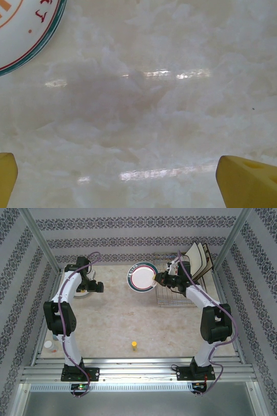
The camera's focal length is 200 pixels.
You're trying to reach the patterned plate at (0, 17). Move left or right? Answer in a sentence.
The patterned plate at (0, 17) lies to the gripper's left.
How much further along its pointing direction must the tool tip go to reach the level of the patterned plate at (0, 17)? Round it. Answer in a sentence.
Looking down the gripper's axis, the fingertips are behind the patterned plate at (0, 17) by 14 cm.
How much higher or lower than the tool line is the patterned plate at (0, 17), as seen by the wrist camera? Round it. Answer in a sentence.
From the hand camera's perspective, the patterned plate at (0, 17) is offset from the gripper centerline by 5 cm up.
